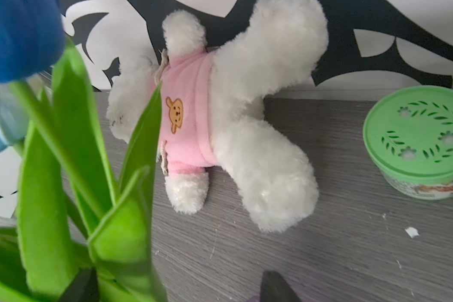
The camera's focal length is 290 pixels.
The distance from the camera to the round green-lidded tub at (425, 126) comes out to 20.0 centimeters.
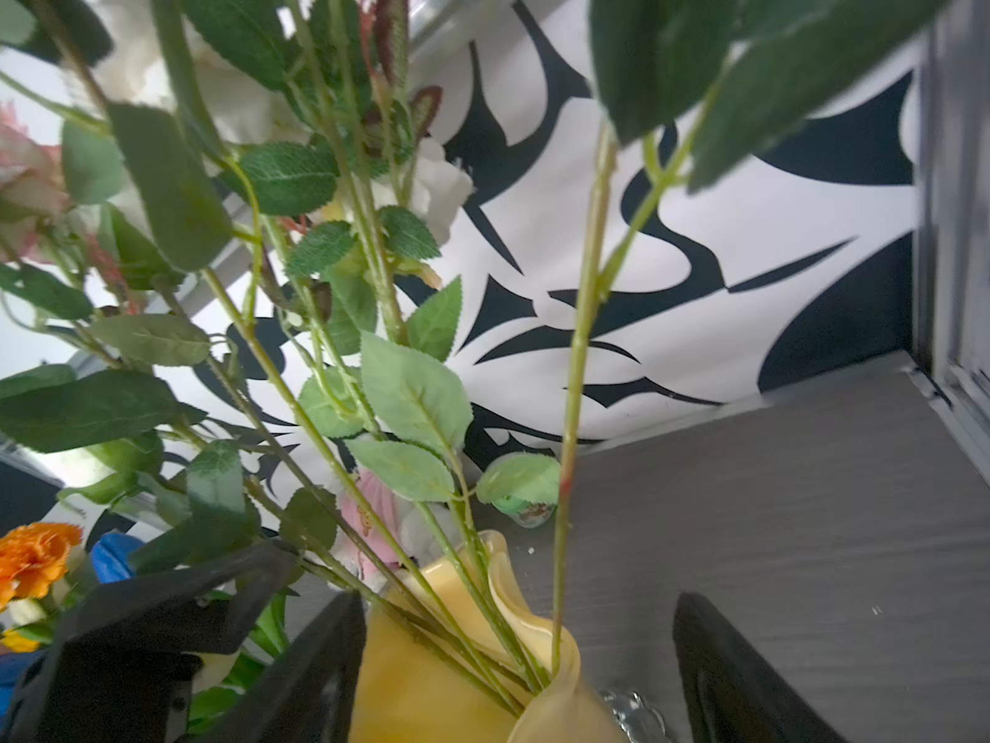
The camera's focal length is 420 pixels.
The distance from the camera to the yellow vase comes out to 23.5 centimeters.
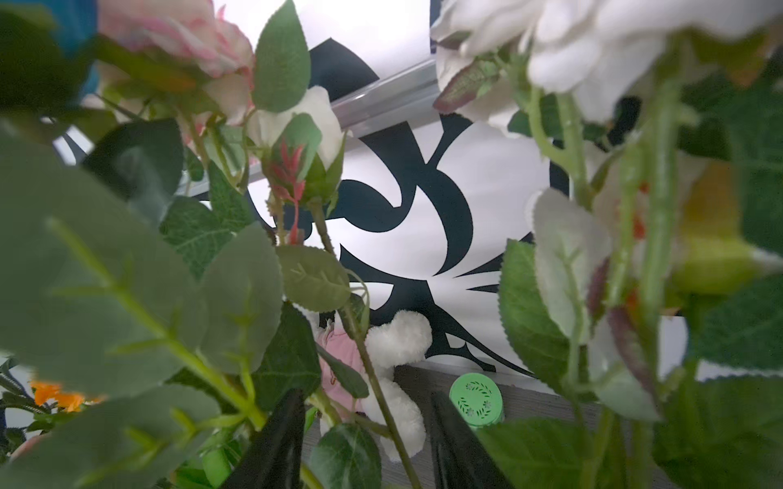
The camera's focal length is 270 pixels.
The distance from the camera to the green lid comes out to 36.9 centimeters.
